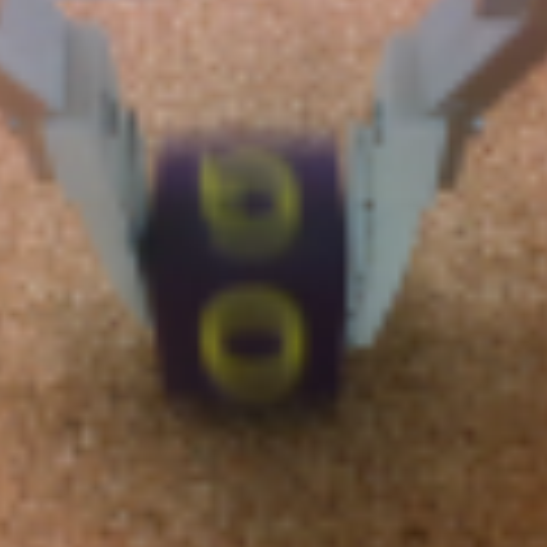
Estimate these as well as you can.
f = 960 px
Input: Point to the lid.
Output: No lid in view, so I can't say.
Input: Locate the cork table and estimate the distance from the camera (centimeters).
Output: (22, 496), 18.4 centimetres
